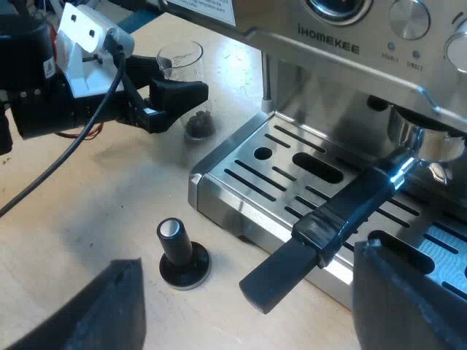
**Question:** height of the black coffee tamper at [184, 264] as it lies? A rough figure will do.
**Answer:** 72 mm.

